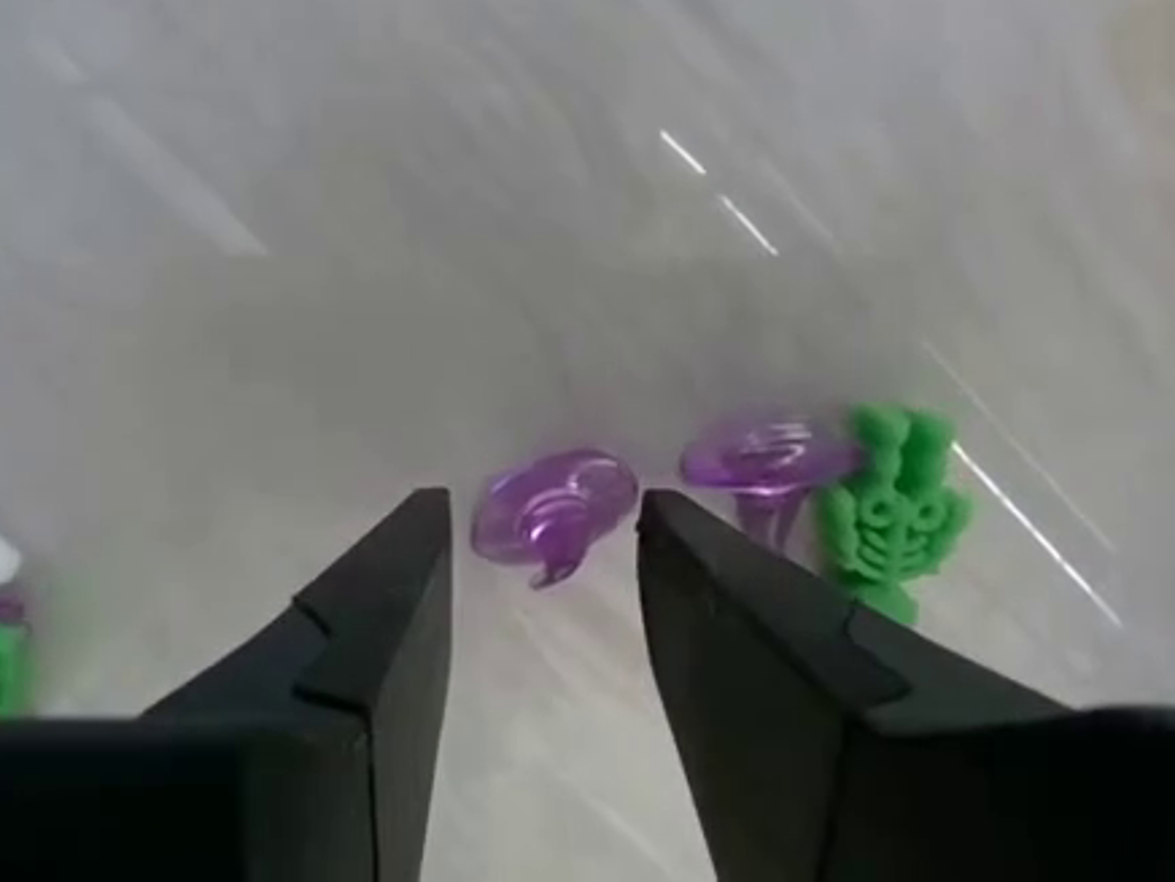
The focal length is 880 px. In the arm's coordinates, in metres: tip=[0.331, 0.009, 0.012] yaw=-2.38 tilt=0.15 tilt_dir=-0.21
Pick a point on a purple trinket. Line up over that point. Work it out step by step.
Purple trinket: pixel (553, 511)
Spot straight below the gripper: (568, 499)
Offset right in the image ≈ -0.003 m
Offset up in the image ≈ -0.001 m
Image right, in the arm's axes = (cos(yaw), sin(yaw)) = (cos(-2.38), sin(-2.38)) = (-0.724, -0.690)
Image up, in the arm's axes = (-sin(yaw), cos(yaw)) = (0.690, -0.724)
Move = offset right × image right + offset up × image up = -0.003 × (-0.724, -0.690) + (-0.001) × (0.690, -0.724) = (0.001, 0.003) m
New position = tip + move = (0.331, 0.009) + (0.001, 0.003) = (0.332, 0.012) m
Distance to move = √(0.001² + 0.003²) = 0.003 m
Lined up to begin with (within 0.02 m)? 0.003 < 0.02, so yes
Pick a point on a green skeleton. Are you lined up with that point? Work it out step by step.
Green skeleton: pixel (893, 516)
Spot straight below the gripper: (568, 499)
Offset right in the image ≈ 0.041 m
Offset up in the image ≈ 0.001 m
Image right, in the arm's axes = (cos(yaw), sin(yaw)) = (cos(-2.38), sin(-2.38)) = (-0.724, -0.690)
Image up, in the arm's axes = (-sin(yaw), cos(yaw)) = (0.690, -0.724)
Move = offset right × image right + offset up × image up = 0.041 × (-0.724, -0.690) + 0.001 × (0.690, -0.724) = (-0.029, -0.029) m
New position = tip + move = (0.331, 0.009) + (-0.029, -0.029) = (0.302, -0.020) m
Distance to move = √((-0.029)² + (-0.029)²) = 0.041 m
Lined up (within 0.02 m)? 0.041 ≥ 0.02, so no
